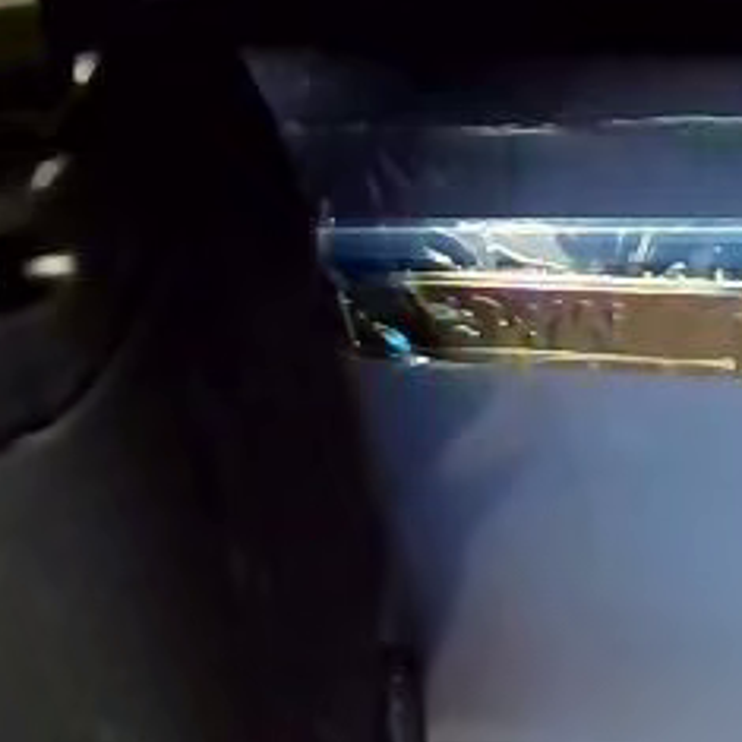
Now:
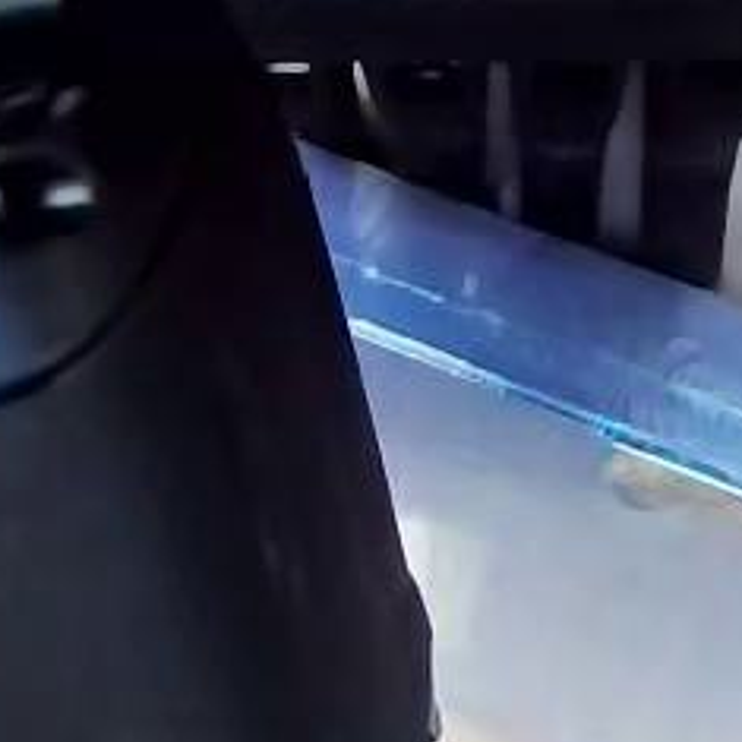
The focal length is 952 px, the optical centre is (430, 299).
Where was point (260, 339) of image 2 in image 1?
on the gripper
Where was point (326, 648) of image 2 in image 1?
on the gripper
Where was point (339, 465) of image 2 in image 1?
on the gripper
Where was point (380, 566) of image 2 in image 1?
on the gripper
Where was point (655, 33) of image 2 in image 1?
on the gripper
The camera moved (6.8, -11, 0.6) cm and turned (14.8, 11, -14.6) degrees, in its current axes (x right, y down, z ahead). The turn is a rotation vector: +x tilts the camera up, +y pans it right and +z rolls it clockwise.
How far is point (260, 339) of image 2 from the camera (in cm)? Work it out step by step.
Same point in image 1: it moves with the camera, so can't triangulate
Depth by eye ~ 6.1 cm
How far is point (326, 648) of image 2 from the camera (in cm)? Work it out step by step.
Same point in image 1: it moves with the camera, so can't triangulate
Depth by eye ~ 6.3 cm
